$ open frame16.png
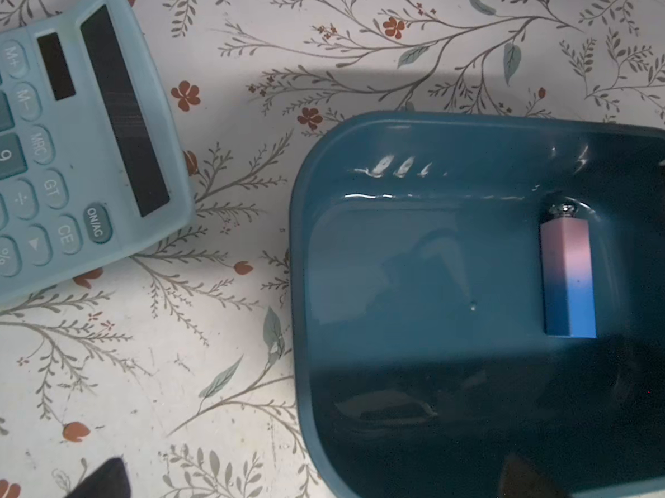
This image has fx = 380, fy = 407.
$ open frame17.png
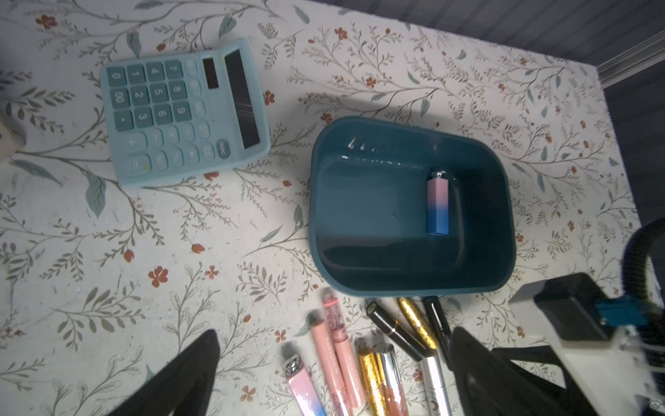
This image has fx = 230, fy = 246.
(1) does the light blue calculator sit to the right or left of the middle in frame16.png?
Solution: Left.
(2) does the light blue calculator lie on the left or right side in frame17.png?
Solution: Left.
